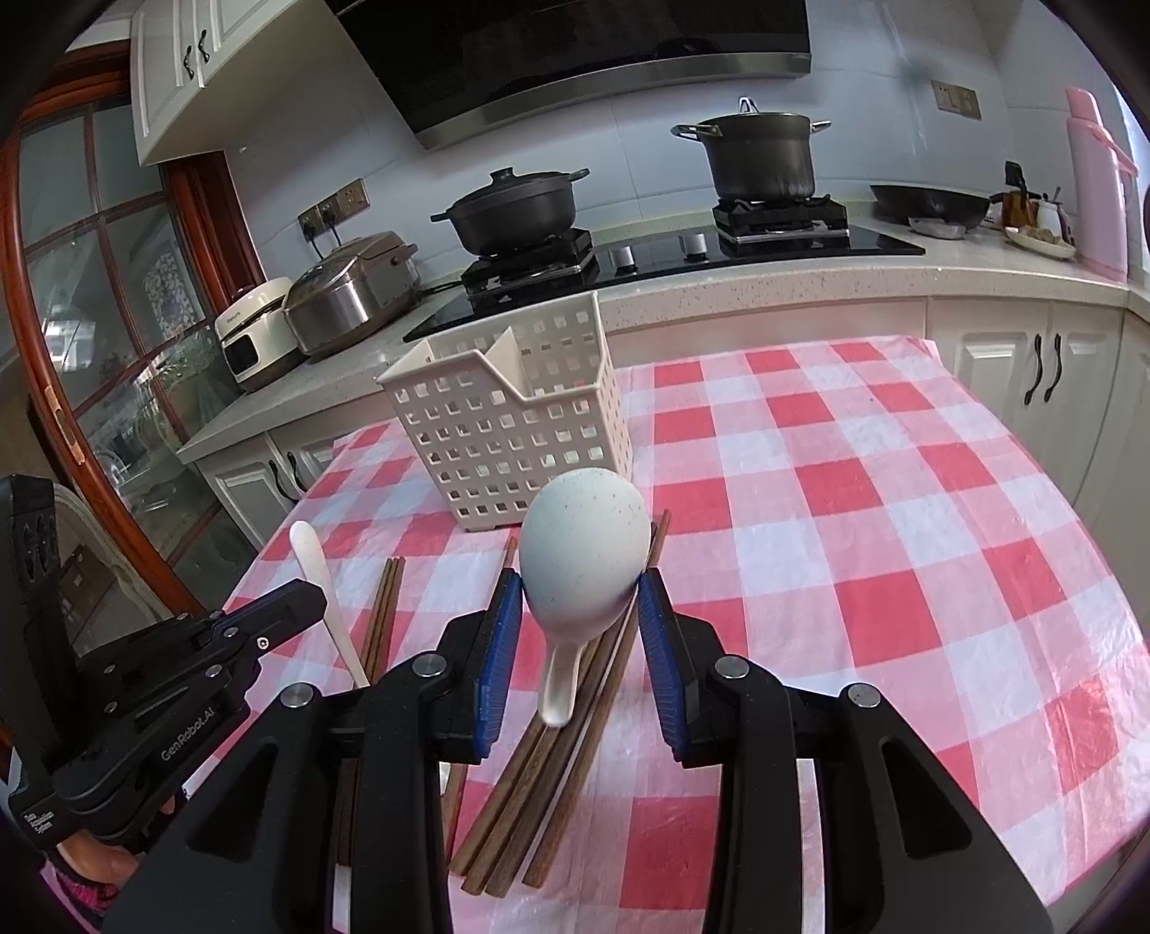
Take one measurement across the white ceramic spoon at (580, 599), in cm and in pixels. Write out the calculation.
Actual span ~ 3.0 cm
Edges: (520, 572), (619, 616)
Span in the image = sqrt((619 - 520)**2 + (616 - 572)**2) = 108 px
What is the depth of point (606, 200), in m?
0.913
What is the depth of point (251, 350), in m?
0.837
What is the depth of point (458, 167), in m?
0.887
